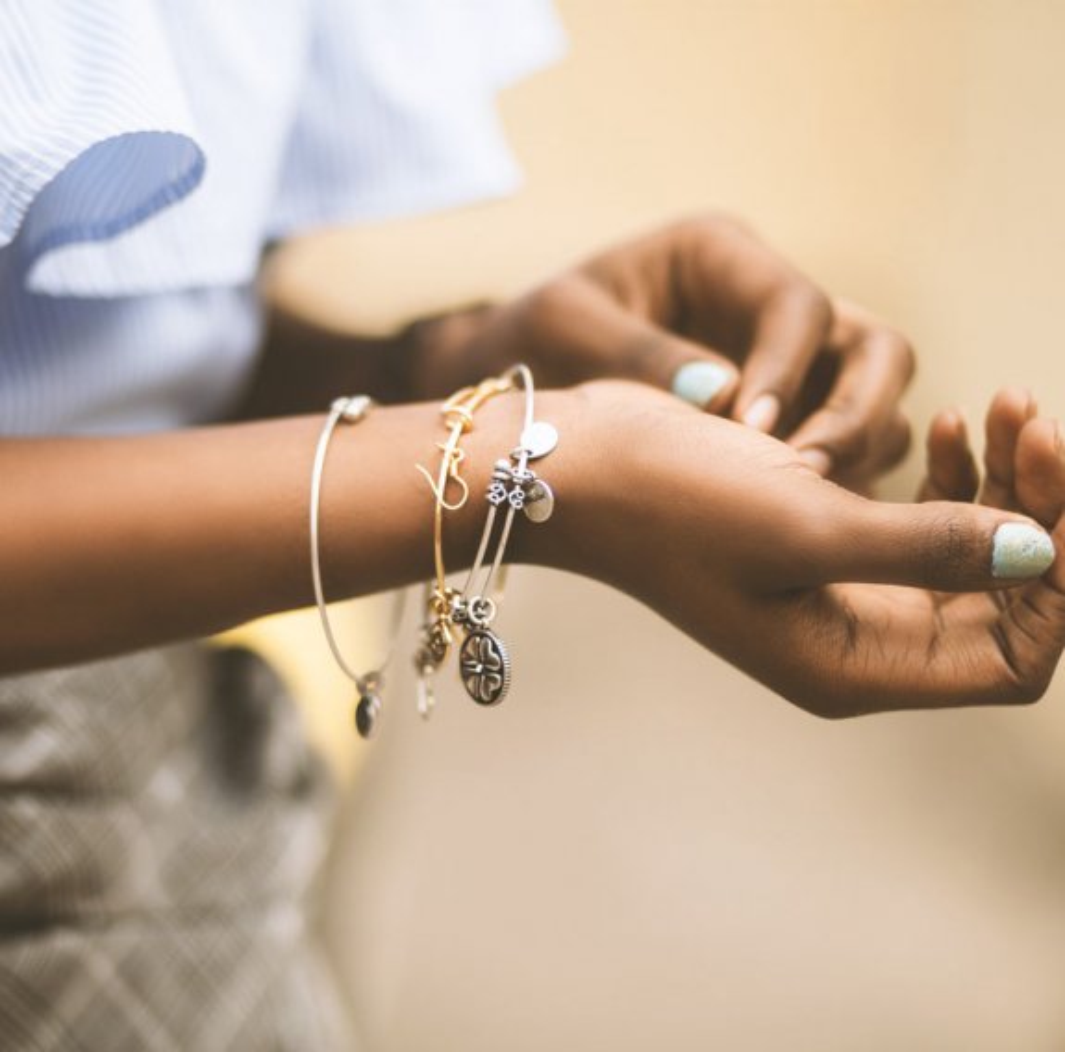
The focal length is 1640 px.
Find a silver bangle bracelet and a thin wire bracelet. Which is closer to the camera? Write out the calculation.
Silver bangle bracelet: at (375, 676), depth ≈ 37.3 cm
Thin wire bracelet: at (517, 499), depth ≈ 33.9 cm
Comparison: 33.9 < 37.3
Closer: thin wire bracelet
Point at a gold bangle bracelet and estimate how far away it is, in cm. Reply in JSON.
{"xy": [441, 502], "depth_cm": 34.5}
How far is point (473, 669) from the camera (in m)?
0.34
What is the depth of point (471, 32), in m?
0.48
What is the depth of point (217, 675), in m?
0.55
